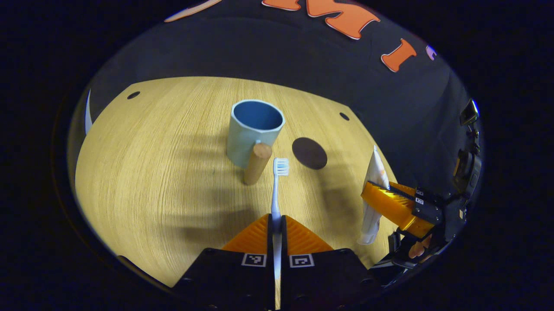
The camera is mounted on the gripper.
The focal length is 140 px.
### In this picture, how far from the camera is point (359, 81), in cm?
40.0 cm.

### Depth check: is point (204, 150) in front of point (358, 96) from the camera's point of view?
Yes.

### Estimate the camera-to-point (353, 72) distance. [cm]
38.0 cm.

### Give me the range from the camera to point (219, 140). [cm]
29.0 cm.

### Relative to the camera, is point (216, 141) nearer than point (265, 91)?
Yes.

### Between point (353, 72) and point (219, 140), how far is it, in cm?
55.2 cm.

